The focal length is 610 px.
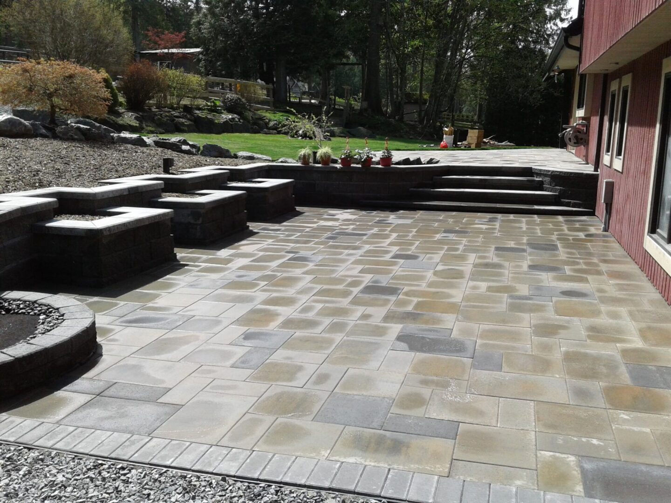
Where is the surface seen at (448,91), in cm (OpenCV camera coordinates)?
(510, -722, 2753)

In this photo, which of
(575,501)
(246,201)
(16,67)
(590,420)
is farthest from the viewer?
(16,67)

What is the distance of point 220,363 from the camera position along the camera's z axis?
3.98m

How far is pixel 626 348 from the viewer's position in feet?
13.9

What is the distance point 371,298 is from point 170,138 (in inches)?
384

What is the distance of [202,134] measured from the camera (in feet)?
61.5

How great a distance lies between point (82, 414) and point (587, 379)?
2.95m

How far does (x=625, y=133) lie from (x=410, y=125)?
21.1m

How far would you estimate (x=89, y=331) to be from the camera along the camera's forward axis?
157 inches

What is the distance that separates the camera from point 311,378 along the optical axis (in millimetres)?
3773

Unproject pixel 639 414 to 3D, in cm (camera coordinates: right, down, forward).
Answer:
(164, 88, 329)

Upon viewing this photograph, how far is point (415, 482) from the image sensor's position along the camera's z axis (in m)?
2.66

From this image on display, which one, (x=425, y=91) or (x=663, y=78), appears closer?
(x=663, y=78)

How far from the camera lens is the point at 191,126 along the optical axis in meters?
19.3

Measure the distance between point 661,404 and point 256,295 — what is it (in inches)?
131

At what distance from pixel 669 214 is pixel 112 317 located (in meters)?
4.98

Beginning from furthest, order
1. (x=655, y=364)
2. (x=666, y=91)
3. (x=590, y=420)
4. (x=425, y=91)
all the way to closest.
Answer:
(x=425, y=91), (x=666, y=91), (x=655, y=364), (x=590, y=420)

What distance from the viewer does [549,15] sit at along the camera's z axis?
33031 millimetres

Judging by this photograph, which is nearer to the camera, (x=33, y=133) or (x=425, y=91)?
(x=33, y=133)

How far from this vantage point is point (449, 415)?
3309 millimetres

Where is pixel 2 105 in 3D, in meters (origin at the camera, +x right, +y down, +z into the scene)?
(-6.78, -2.97, 12.44)

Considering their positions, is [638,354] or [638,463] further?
[638,354]

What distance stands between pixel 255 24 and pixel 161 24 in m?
17.5
